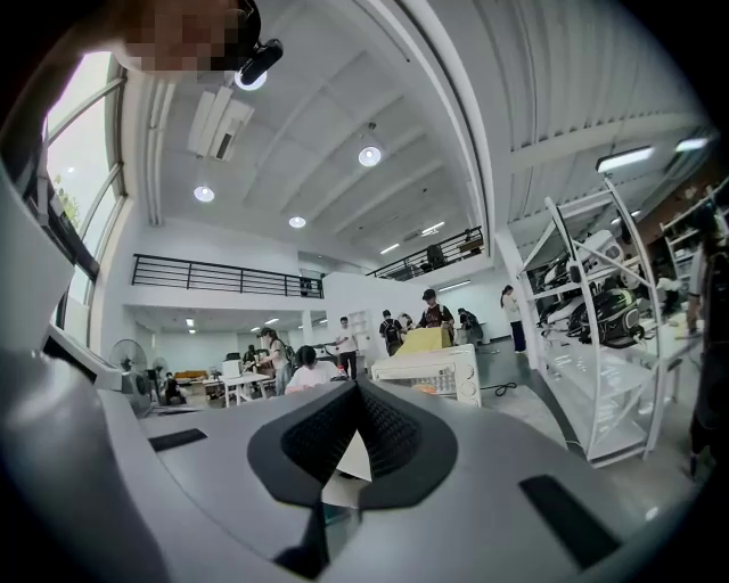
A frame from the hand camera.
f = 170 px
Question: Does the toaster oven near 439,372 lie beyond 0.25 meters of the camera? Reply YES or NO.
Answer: YES

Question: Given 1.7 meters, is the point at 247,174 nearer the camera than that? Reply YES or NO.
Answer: NO

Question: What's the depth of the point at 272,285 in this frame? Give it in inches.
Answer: 173.7 inches

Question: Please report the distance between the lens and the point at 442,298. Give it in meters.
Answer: 5.378 meters

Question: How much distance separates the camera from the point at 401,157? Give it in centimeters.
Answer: 396.3 centimeters

